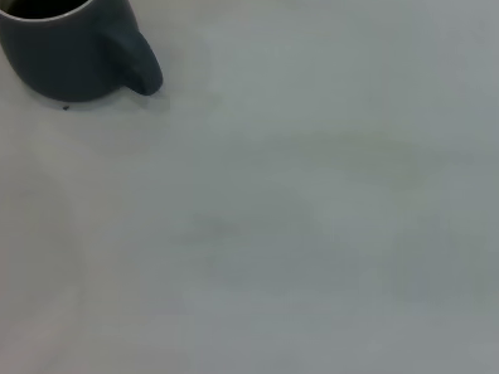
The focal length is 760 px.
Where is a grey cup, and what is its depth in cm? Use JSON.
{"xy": [68, 33], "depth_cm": 52.1}
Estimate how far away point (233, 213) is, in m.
0.533
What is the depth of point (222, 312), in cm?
49.6
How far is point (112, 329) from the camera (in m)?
0.490
